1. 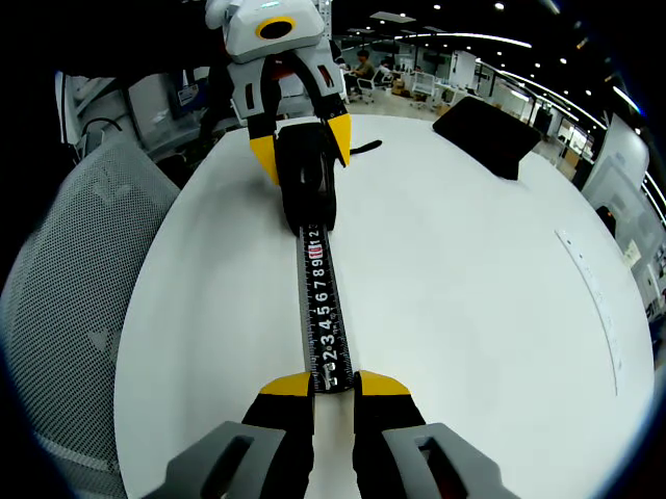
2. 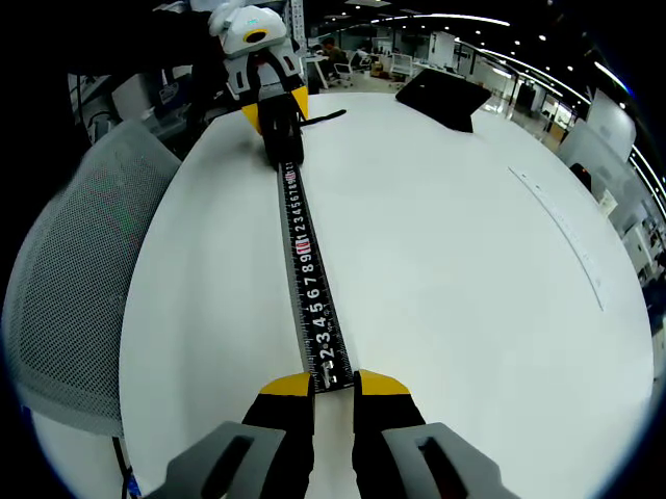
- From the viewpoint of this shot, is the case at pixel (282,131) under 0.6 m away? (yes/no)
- Yes
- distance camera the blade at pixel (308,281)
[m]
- 0.154 m
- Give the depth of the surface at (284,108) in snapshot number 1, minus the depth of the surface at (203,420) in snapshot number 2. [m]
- 0.818 m
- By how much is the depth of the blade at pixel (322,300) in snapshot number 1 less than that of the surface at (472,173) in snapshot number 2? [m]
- 0.099 m
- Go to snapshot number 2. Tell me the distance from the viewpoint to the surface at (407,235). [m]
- 0.185 m
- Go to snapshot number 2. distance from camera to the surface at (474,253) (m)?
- 0.175 m
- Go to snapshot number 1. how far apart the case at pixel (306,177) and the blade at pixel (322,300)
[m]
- 0.098 m
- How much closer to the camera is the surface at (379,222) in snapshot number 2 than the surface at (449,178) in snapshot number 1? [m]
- 0.058 m
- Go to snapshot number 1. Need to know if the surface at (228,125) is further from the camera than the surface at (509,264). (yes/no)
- Yes
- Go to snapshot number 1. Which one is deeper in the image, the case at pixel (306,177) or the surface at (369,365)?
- The case at pixel (306,177)
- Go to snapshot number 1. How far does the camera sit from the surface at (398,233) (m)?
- 0.192 m
